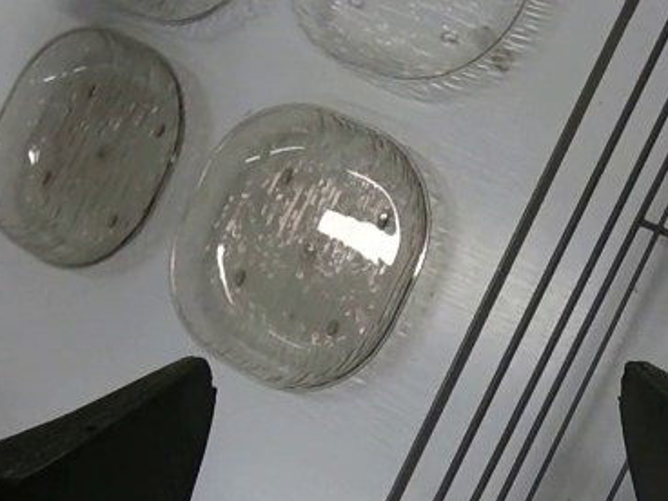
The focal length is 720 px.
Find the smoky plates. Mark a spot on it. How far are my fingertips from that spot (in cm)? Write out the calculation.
Where the fingertips would meet: at (412, 377), depth ~ 14.9 cm
Smoky plates: at (84, 142), depth ~ 44.9 cm
Ahead = object depth - fingertip depth = 44.9 - 14.9 = 30.0 cm
Right of the fingertips ~ -22.0 cm
Down from the fingertips ~ -11.0 cm
Straight-line distance = sqrt(ahead**2 + right**2 + down**2) = sqrt(30.0**2 + (-22.0)**2 + (-11.0)**2) = 38.8 cm
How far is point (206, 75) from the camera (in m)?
0.425
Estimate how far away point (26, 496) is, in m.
0.084
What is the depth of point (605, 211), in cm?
33.7
